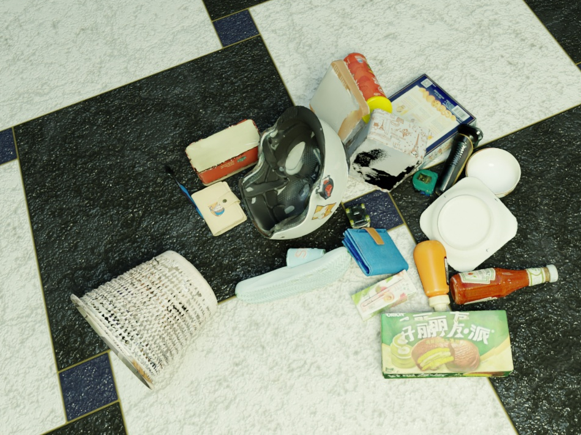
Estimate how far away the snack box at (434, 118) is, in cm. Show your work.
Endpoints: (399, 90), (445, 158)
True size ≈ 18.8 cm
Size in pixels = √((445 - 399)² + (158 - 90)²) = 82 px
Focal length ≈ 560 px
Depth = focal length · true size / size in pixels = 560 · 18.8 / 82 = 128.4 cm
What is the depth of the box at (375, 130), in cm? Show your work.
Endpoints: (317, 89), (414, 171)
True size ≈ 26.5 cm
Size in pixels = √((414 - 317)² + (171 - 89)²) = 127 px
Depth = focal length · true size / size in pixels = 560 · 26.5 / 127 = 116.9 cm
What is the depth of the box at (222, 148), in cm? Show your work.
Endpoints: (191, 166), (260, 136)
True size ≈ 16.9 cm
Size in pixels = √((260 - 191)² + (166 - 136)²) = 75 px
Depth = focal length · true size / size in pixels = 560 · 16.9 / 75 = 126.2 cm
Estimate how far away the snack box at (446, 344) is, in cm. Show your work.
Endpoints: (381, 346), (510, 343)
True size ≈ 24.1 cm
Size in pixels = √((510 - 381)² + (346 - 343)²) = 129 px
Depth = focal length · true size / size in pixels = 560 · 24.1 / 129 = 104.6 cm
